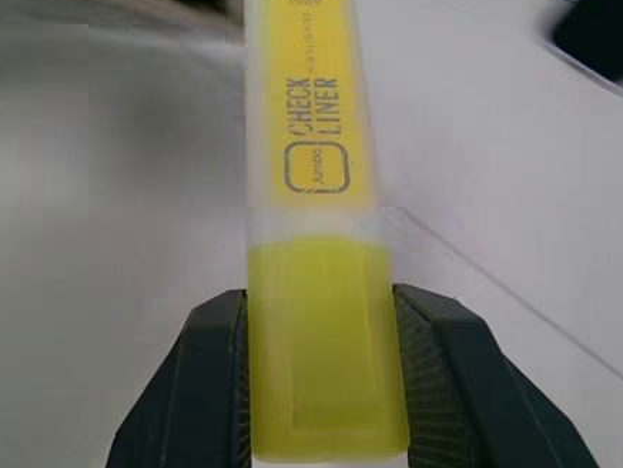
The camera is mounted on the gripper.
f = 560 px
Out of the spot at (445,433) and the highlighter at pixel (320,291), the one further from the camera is the highlighter at pixel (320,291).
